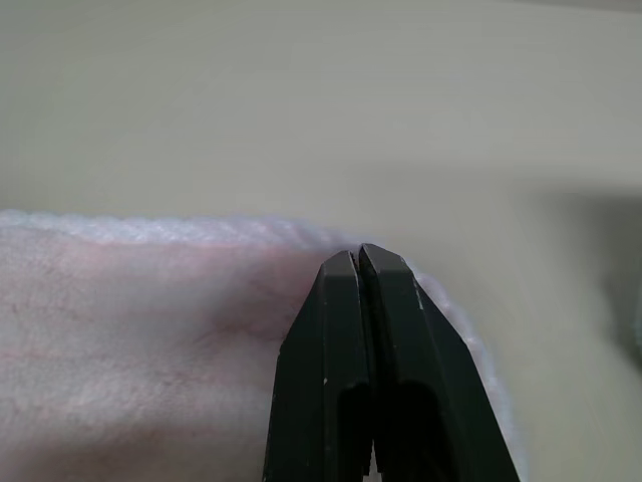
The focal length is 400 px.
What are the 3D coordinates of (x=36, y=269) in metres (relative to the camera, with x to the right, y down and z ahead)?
(-0.071, 0.008, 0.098)

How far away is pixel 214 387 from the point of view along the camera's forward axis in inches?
3.50

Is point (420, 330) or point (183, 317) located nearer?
point (420, 330)

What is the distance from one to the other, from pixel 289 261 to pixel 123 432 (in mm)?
53

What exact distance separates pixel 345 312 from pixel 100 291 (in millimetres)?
66

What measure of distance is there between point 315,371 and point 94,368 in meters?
0.059

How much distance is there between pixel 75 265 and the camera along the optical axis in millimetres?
100

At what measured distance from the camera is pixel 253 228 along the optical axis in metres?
0.109

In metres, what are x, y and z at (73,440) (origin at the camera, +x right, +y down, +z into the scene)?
(-0.052, 0.042, 0.083)

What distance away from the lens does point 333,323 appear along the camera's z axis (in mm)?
65

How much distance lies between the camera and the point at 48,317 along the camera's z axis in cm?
9.4

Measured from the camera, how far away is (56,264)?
0.099 metres

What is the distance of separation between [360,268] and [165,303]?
1.94 inches

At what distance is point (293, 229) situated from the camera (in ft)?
0.354

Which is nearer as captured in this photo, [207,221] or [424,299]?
[424,299]

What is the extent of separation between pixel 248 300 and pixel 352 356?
4.5 centimetres

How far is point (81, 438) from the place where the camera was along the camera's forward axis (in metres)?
0.083

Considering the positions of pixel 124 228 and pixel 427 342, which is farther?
pixel 124 228

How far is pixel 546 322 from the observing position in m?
0.109

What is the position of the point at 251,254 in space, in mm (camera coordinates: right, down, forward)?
(-17, 4, 104)
